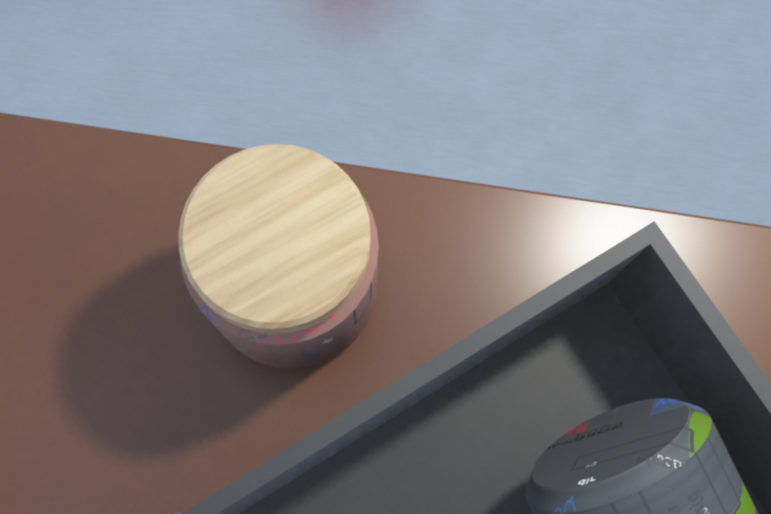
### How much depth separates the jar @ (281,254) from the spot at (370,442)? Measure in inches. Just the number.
2.9

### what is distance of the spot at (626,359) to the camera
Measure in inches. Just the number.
17.5

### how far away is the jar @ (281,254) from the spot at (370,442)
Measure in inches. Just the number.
4.6

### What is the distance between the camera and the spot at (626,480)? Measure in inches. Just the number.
12.9

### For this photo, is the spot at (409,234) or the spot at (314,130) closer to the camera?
spot at (409,234)

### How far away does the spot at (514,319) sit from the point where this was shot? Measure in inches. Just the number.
14.7

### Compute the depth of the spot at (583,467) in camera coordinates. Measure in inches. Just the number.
13.7

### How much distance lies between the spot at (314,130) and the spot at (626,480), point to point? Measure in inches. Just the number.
38.8

